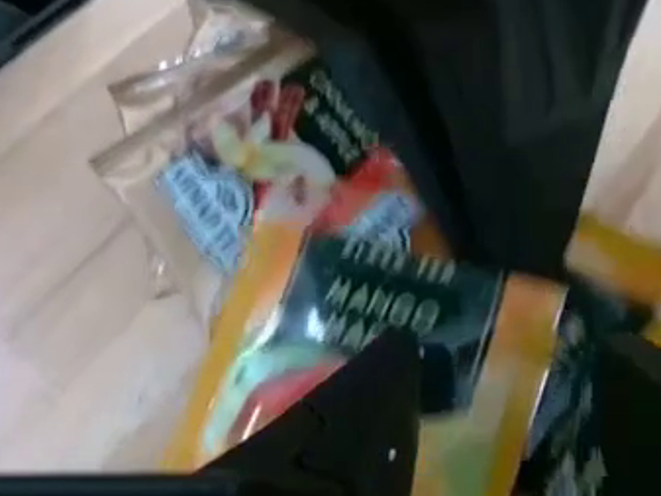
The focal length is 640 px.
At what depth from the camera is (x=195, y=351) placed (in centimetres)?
15.3

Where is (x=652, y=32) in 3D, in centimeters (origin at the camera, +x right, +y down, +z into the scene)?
(9.1, -6.2, 16.8)

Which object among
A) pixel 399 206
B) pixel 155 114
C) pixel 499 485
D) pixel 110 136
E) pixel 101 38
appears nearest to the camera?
pixel 499 485

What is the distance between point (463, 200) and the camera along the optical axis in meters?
0.113

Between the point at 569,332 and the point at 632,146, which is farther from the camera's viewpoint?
the point at 632,146

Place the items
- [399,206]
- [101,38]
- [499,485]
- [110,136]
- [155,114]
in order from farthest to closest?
[101,38]
[110,136]
[155,114]
[399,206]
[499,485]

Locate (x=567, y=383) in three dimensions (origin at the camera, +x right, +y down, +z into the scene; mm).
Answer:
(42, 24, 110)

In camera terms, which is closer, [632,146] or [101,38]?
[632,146]

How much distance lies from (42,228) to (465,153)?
0.138m

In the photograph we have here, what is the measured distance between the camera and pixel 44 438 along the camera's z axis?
15.2 centimetres

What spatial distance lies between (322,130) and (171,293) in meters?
0.054

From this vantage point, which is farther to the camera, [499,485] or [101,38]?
[101,38]

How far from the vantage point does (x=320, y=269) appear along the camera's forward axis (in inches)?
5.33

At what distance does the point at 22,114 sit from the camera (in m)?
0.237

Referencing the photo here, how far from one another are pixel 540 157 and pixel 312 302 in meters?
0.055

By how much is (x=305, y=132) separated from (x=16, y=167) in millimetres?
106

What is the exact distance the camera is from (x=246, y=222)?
155mm

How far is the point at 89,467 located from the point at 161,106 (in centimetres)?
9.3

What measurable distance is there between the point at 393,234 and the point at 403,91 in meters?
0.039

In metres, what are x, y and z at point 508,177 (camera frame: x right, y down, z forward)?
(0.029, -0.012, 0.101)

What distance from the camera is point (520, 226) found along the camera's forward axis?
0.353ft

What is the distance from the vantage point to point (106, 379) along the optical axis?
0.513ft

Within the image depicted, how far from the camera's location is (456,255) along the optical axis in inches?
4.67
